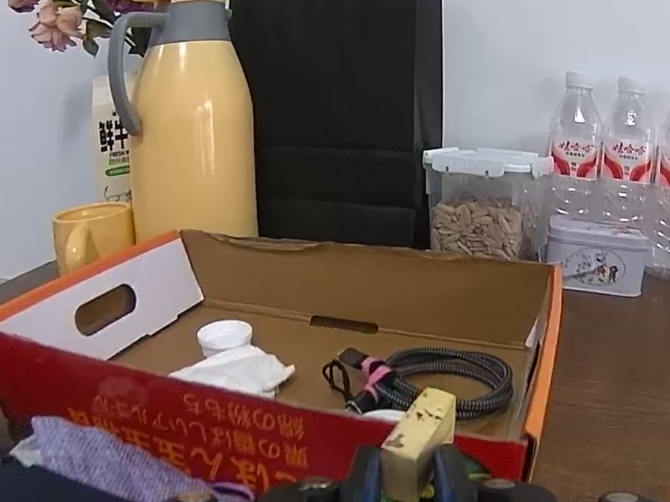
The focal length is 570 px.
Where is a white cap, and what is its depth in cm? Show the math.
Location: (223, 338)
Endpoints: (198, 342), (252, 327)
Size in the image = √((252 − 198)² + (342 − 327)²) = 56 px
Real size ≈ 4.1 cm
Distance from the camera = focal length × real size / size in the image = 570 × 4.1 / 56 = 41.7 cm
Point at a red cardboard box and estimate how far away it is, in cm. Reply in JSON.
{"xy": [255, 414], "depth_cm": 22.0}
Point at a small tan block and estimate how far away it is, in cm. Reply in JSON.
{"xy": [421, 431], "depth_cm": 13.9}
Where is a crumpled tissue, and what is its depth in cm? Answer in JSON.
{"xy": [242, 369], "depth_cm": 35.5}
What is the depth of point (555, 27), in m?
0.58
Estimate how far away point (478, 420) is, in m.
0.33
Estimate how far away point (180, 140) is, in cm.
50.1
